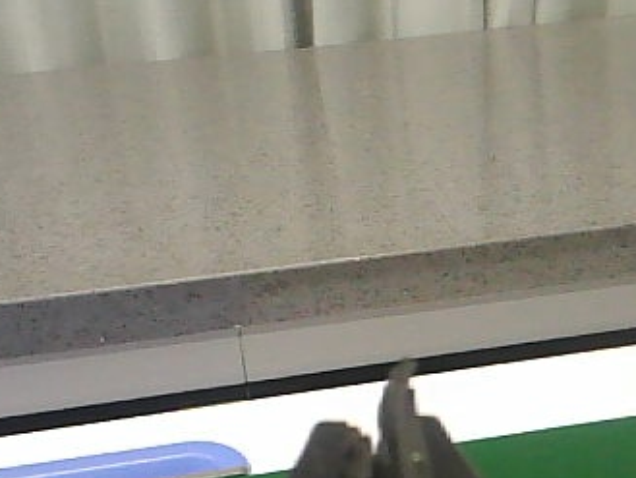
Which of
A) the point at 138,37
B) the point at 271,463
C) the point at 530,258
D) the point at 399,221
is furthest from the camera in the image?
the point at 138,37

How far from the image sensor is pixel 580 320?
0.65 meters

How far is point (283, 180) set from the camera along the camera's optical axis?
0.76 m

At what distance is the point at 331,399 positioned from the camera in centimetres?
62.7

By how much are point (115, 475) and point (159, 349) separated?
0.11 meters

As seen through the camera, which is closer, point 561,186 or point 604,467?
point 604,467

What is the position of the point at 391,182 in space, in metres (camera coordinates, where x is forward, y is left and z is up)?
(0.730, -0.057, 0.043)

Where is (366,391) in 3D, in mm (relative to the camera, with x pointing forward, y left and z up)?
(632, -32, -102)

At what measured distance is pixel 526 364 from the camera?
648mm

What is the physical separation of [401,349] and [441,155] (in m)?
0.20

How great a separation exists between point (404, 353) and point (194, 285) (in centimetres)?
15.2

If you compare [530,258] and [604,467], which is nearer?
[604,467]

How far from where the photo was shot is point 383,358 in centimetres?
64.3

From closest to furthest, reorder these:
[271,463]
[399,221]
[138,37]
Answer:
[271,463]
[399,221]
[138,37]

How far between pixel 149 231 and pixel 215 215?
0.160 ft

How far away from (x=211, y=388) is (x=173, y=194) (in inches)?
6.95

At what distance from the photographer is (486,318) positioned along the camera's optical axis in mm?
635

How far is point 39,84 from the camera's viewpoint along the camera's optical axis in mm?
1141

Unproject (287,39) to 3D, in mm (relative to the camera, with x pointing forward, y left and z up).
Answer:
(1217, 39, 253)

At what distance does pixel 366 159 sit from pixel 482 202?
0.475 ft

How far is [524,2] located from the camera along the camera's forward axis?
121.8cm

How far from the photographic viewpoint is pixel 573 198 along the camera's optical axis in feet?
2.18

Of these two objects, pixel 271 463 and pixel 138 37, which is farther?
pixel 138 37
